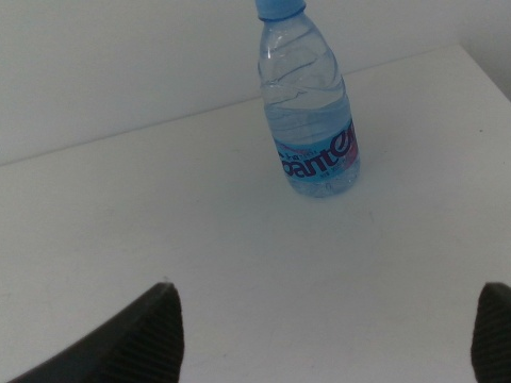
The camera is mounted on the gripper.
fingertip move to the bottle (L/R, U/D, F/B): Left by 0 centimetres, up by 0 centimetres, forward by 24 centimetres
